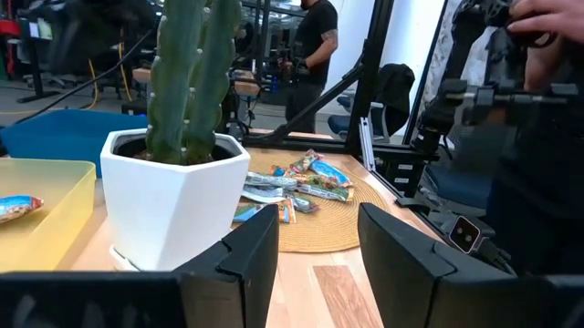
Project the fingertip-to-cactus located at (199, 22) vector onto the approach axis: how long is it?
About 170 mm.
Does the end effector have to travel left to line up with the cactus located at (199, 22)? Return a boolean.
true
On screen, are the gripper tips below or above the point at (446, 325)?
The gripper tips appear above the point at (446, 325) in the 2D image.
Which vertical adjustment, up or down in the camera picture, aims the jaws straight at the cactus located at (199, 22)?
Looks like up.
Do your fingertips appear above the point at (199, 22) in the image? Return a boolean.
False.
